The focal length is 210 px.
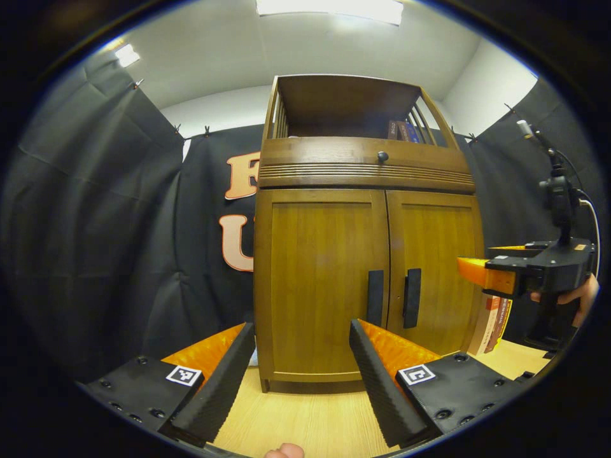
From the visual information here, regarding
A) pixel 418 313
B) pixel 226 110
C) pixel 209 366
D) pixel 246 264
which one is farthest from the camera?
pixel 226 110

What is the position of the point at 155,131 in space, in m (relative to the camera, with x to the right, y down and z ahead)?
(-0.807, -0.611, 0.759)

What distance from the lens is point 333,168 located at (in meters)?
0.44

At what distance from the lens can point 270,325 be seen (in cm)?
38.5

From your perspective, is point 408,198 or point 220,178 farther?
point 220,178

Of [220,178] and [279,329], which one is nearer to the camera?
[279,329]

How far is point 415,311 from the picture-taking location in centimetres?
35.1

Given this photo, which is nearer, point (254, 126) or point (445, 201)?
point (445, 201)

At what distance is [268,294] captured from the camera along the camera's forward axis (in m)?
0.39

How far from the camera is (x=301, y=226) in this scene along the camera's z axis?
42.0 cm

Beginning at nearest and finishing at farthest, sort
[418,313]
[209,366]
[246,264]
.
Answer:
1. [209,366]
2. [418,313]
3. [246,264]

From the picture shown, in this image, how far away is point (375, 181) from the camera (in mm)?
434

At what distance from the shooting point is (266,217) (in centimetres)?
42.1

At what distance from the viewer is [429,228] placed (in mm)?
407

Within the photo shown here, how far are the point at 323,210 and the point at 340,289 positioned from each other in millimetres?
191

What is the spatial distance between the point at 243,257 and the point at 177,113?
2301mm

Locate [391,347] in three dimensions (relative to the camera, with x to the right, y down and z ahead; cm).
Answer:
(5.4, 8.2, 9.7)

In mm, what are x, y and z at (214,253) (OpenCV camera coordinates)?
(-486, 148, 1010)

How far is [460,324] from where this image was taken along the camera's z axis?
1.107 feet

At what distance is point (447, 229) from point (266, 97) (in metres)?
2.11

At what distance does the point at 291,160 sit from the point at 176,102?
2.82m

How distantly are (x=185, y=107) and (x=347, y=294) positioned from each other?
277.3 centimetres

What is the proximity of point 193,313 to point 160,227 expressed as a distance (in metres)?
0.56
